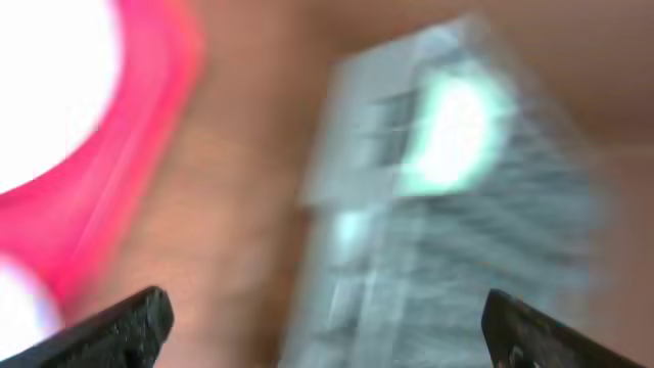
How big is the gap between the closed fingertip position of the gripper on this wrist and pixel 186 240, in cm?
18.2

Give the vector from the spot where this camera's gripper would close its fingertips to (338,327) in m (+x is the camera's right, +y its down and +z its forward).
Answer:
(0.012, 0.075, 0.157)

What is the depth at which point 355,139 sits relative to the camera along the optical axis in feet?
0.980

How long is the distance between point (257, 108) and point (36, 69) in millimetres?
141

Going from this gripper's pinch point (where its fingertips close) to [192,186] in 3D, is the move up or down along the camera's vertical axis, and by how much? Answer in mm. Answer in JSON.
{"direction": "up", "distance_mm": 32}

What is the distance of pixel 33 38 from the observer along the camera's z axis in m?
0.190

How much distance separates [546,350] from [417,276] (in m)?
0.261

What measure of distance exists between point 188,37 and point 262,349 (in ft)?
0.843

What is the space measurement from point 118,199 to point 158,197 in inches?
1.00

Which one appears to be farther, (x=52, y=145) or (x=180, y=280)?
(x=180, y=280)

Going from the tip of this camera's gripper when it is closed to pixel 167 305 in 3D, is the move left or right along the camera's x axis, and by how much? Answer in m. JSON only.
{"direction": "left", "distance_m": 0.045}

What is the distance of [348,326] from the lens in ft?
0.819

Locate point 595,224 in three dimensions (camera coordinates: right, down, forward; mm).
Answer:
(459, 70, 554)

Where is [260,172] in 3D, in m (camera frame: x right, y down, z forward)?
(-0.054, -0.009, 0.280)

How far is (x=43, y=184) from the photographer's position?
197mm

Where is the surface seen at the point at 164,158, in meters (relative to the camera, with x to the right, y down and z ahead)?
(-0.114, -0.017, 0.237)

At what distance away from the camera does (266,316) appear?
0.928ft

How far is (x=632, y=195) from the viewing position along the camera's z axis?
0.547 metres

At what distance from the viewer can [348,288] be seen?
0.256 meters

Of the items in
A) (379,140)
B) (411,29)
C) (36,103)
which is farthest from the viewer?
(411,29)

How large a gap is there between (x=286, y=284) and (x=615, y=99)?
0.531 m

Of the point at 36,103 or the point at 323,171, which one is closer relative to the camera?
the point at 36,103

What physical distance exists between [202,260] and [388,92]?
0.204 meters

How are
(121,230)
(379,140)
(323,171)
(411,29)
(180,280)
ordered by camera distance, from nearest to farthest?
1. (121,230)
2. (180,280)
3. (379,140)
4. (323,171)
5. (411,29)

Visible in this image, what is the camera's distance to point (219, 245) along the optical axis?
26.0 centimetres

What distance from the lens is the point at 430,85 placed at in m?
0.256

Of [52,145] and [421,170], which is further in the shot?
[421,170]
